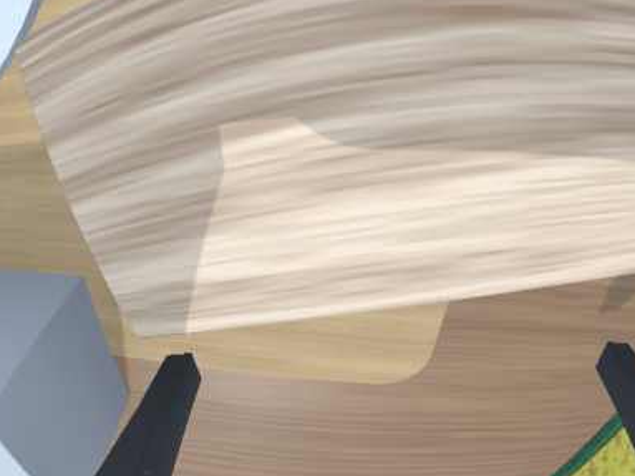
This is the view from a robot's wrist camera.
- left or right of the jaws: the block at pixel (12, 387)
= left
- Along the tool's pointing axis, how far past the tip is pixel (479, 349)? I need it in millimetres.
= 12
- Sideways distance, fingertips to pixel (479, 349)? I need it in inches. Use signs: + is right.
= 0.9
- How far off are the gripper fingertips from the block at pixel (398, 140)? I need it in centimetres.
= 6.2
